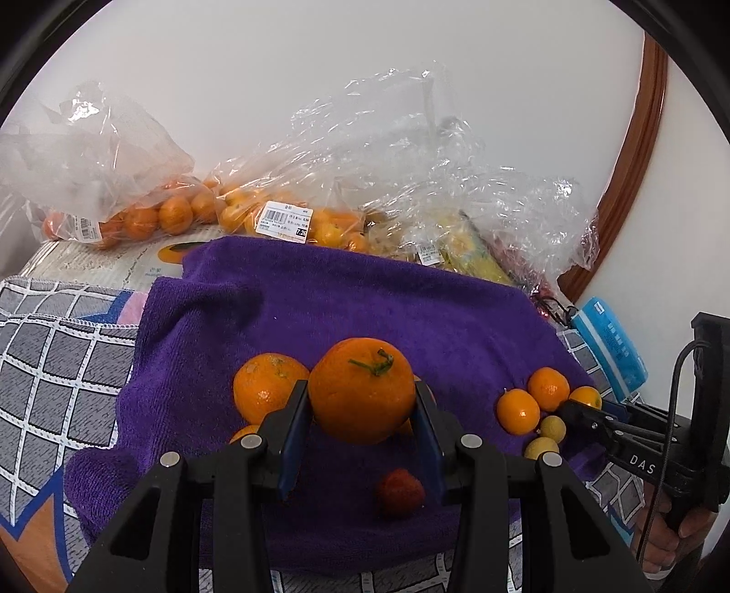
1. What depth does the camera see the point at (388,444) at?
150 mm.
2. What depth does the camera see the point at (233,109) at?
237 mm.
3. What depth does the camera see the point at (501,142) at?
326 mm.
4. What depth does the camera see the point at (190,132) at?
238 mm.
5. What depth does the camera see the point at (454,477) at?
66 mm.
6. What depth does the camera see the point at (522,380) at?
220 mm.
